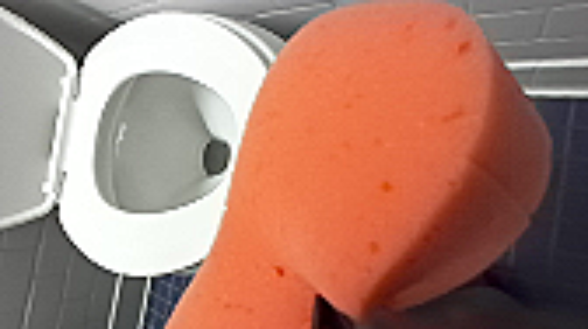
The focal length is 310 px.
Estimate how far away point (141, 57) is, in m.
0.456
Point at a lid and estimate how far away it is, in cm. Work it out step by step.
Pixel: (36, 64)
Opposite edges: (38, 33), (38, 215)
Apparent size = 215 - 33 = 182 px
True size ≈ 30.5 cm
Distance from the camera = focal length · true size / apparent size = 310 · 30.5 / 182 = 52.0 cm
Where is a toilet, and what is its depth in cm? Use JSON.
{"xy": [120, 127], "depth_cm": 55.0}
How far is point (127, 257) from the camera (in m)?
0.433
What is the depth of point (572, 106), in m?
0.508
